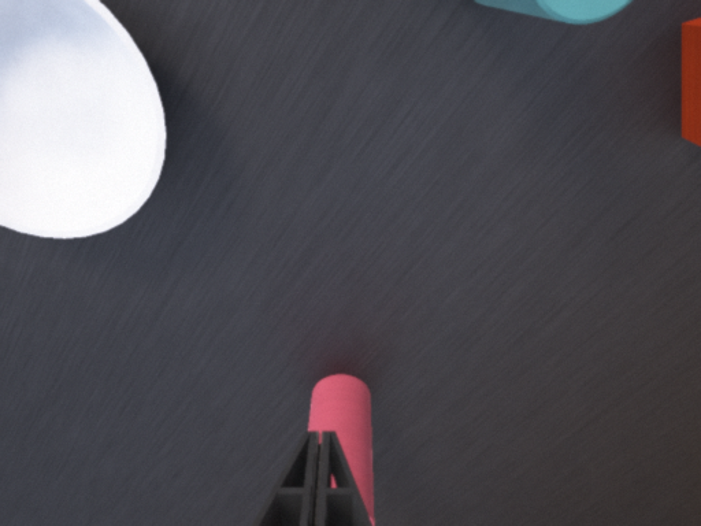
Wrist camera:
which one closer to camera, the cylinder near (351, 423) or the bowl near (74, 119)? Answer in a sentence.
Between the bowl near (74, 119) and the cylinder near (351, 423), the nearer to the camera turns out to be the bowl.
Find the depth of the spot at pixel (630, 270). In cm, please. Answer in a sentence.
The spot at pixel (630, 270) appears at a camera distance of 23.8 cm.
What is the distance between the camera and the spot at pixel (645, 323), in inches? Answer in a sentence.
From the lens, the spot at pixel (645, 323) is about 10.0 in away.
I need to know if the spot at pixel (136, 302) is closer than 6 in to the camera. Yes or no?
no
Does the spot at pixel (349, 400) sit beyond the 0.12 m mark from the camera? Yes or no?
yes
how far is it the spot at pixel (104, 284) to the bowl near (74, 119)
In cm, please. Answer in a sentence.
A string stretched from the spot at pixel (104, 284) to the bowl near (74, 119) would measure 8.1 cm.
